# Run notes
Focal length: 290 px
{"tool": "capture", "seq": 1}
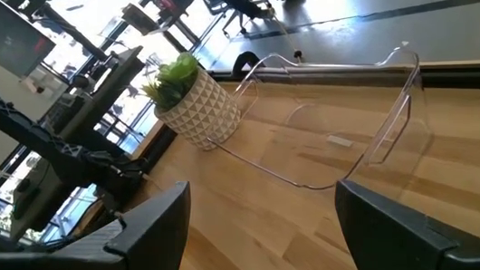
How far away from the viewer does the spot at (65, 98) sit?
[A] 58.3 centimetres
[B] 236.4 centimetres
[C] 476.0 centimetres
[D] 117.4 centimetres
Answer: [D] 117.4 centimetres
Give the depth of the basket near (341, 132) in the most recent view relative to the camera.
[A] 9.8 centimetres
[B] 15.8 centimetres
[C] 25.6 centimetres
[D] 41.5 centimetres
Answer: [D] 41.5 centimetres
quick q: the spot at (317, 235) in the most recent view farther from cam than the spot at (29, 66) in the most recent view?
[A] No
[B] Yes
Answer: [A] No
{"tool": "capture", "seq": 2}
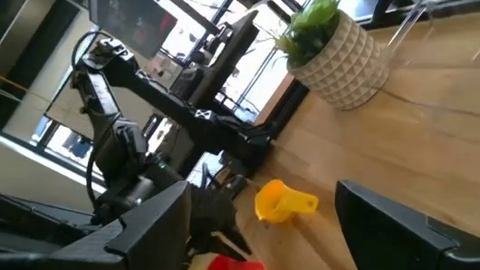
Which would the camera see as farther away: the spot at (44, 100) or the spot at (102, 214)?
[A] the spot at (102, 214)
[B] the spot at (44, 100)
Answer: [B] the spot at (44, 100)
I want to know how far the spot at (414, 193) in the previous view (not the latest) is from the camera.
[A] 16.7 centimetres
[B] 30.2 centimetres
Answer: [B] 30.2 centimetres
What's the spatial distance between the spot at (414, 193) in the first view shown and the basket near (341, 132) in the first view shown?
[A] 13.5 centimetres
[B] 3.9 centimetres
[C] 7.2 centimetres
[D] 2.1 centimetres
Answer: [A] 13.5 centimetres
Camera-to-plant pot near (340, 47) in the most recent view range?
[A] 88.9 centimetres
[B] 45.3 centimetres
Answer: [B] 45.3 centimetres
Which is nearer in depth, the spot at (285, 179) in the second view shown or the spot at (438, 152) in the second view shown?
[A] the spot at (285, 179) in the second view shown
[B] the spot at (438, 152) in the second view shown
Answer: [B] the spot at (438, 152) in the second view shown
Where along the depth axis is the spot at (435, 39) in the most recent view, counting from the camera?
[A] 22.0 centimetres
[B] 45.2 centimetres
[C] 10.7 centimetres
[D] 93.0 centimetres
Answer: [B] 45.2 centimetres
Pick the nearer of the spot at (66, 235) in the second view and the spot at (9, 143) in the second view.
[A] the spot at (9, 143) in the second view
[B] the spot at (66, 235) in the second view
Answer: [B] the spot at (66, 235) in the second view
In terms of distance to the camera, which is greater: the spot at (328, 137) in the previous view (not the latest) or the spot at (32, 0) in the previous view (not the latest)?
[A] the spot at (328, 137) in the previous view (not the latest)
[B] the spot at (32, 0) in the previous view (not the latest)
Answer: [B] the spot at (32, 0) in the previous view (not the latest)
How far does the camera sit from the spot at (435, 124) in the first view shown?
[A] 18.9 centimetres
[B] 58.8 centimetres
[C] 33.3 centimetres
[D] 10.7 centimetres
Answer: [C] 33.3 centimetres
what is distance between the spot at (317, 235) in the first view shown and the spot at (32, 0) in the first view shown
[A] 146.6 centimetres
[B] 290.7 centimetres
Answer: [A] 146.6 centimetres
